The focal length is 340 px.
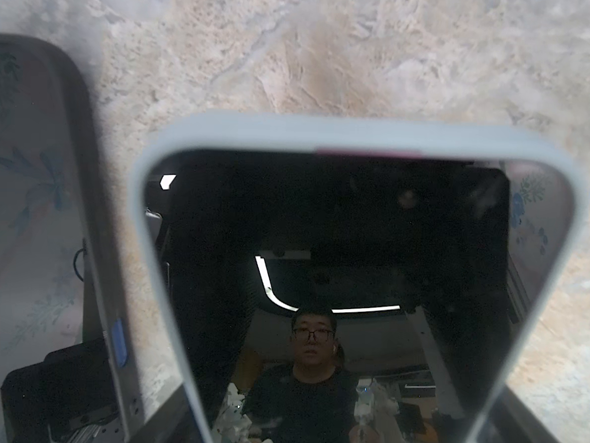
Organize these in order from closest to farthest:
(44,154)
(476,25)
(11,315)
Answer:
(476,25) → (44,154) → (11,315)

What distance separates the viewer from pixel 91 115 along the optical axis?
117mm

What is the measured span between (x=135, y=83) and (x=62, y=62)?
18 millimetres

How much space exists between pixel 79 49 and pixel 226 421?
4.40 inches

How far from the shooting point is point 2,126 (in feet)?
0.36

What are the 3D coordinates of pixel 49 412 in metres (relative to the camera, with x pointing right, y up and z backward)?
(-0.095, -0.071, -0.152)

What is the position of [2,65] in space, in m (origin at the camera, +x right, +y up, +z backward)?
(-0.081, 0.042, -0.105)

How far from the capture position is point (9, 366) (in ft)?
0.48

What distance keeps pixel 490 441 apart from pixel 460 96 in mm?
89

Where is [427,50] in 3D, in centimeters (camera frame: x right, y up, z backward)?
(4.0, 4.9, -9.5)

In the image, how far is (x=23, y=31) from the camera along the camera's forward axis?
113 millimetres

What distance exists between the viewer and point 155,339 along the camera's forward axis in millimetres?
143

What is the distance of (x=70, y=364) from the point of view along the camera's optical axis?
0.463ft

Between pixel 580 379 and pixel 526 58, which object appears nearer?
pixel 526 58

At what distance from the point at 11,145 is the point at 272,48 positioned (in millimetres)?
83

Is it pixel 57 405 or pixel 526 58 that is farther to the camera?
pixel 57 405

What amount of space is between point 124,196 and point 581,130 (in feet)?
0.51

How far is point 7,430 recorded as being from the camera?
0.16 meters

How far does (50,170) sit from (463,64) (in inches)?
5.15

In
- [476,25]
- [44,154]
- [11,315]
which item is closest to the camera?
[476,25]

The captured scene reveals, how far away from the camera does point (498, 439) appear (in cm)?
7.4

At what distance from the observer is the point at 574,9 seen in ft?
0.28

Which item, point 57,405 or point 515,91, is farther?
point 57,405
